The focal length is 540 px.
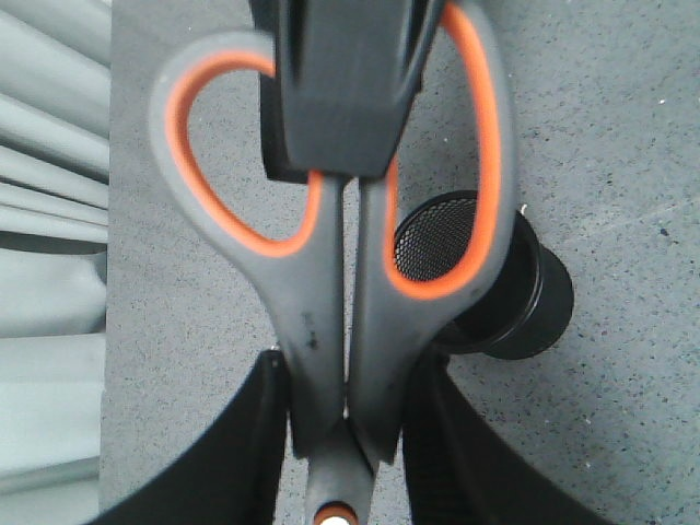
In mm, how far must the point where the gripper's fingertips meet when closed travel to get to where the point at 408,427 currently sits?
17

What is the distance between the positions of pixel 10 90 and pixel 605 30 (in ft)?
1.98

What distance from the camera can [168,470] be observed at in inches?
2.76

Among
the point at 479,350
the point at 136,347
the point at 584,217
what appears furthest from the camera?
the point at 136,347

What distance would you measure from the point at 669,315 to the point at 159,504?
1.081 feet

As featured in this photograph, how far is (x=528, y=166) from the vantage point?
38.9 centimetres

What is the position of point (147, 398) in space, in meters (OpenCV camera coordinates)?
(-0.199, 0.154, 0.530)

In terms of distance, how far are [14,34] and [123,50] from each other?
0.14 meters

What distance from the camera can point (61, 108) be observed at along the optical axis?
0.67 metres

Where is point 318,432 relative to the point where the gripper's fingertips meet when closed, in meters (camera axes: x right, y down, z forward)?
(-0.006, 0.008, 0.000)

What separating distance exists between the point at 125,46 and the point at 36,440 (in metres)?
0.51

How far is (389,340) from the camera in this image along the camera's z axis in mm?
113

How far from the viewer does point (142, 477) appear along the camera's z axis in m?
0.51

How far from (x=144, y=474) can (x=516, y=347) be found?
0.37m

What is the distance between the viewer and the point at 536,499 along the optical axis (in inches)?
2.62

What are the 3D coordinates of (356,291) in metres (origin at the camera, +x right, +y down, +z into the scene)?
(0.001, 0.011, 0.114)

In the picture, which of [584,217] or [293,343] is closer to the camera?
[293,343]

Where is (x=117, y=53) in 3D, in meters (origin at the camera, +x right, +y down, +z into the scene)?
(-0.318, -0.256, 0.743)

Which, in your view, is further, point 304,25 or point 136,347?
point 136,347

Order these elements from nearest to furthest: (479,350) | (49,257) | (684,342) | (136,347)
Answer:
(479,350) < (684,342) < (136,347) < (49,257)

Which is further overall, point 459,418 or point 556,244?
point 556,244

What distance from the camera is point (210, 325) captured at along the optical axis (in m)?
0.51

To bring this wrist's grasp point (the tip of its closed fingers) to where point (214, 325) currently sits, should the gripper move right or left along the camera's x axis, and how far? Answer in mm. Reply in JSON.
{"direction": "left", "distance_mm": 128}

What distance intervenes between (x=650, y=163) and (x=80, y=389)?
0.54m

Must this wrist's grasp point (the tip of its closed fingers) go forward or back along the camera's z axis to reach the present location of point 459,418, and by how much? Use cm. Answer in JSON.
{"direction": "back", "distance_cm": 2.9}

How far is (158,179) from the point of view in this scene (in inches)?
24.27

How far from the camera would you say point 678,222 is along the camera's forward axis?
12.92 inches
